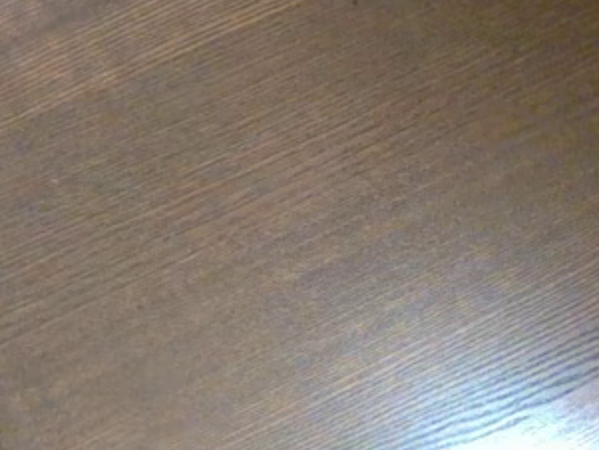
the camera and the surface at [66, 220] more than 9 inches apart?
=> yep
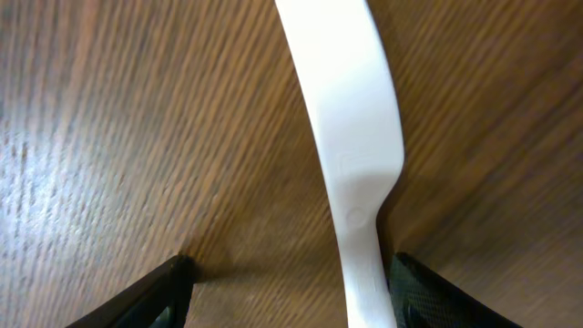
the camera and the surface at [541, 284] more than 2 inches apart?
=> yep
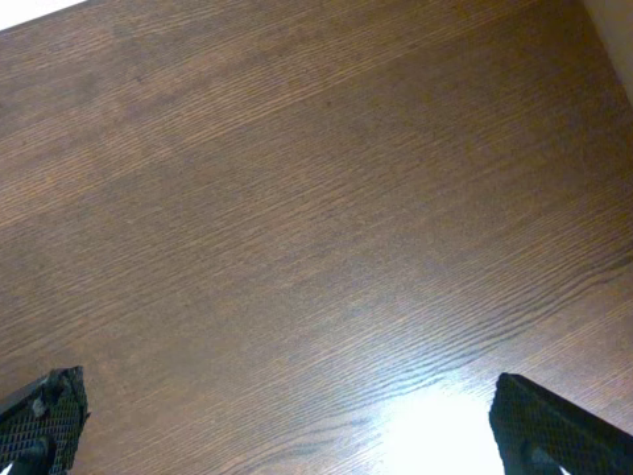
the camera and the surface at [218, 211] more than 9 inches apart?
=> yep
